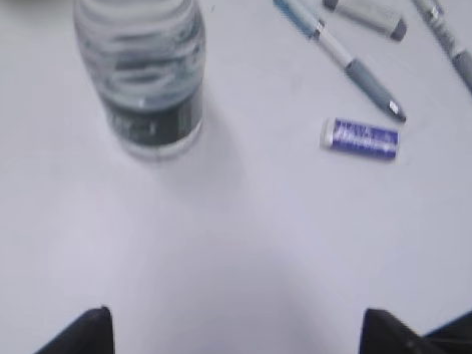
The blue-and-white eraser: how long, in m? Roughly is fine. Answer in JSON. Answer: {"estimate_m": 0.05}
I want to know how far the blue-and-white eraser is from the camera. Answer in m. Roughly is fine. Answer in JSON. Answer: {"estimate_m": 0.32}
